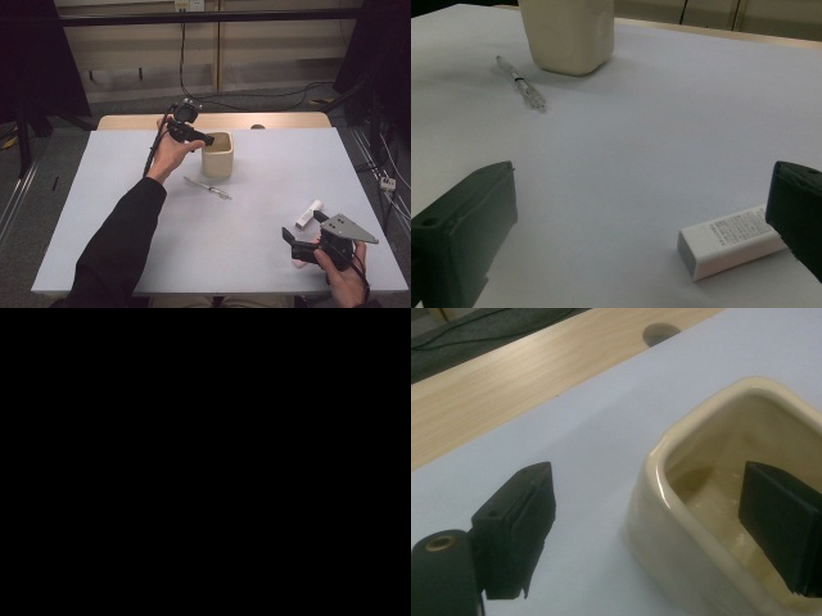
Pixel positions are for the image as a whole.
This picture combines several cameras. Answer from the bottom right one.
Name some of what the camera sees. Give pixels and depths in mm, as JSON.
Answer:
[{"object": "cream cup", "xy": [709, 499], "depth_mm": 210}]

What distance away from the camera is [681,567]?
11.1 cm

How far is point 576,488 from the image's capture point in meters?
0.206

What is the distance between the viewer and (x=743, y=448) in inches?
6.10

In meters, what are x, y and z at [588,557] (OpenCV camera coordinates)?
(-0.018, 0.064, 0.186)

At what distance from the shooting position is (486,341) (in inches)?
45.33

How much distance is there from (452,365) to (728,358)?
1.135 m

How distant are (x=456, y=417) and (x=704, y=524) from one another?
0.751 ft

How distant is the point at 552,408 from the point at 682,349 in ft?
0.475

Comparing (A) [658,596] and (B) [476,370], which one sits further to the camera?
(B) [476,370]

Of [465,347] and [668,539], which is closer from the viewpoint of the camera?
[668,539]

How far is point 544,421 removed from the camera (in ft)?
0.752

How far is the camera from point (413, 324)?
1157 millimetres

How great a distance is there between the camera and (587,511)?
0.199 meters

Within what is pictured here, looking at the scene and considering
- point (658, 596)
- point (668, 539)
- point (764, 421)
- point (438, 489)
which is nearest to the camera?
point (668, 539)

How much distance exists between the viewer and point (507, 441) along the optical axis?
0.219 metres

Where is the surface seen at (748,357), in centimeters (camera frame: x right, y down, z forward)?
(13.5, -10.7, 28.2)
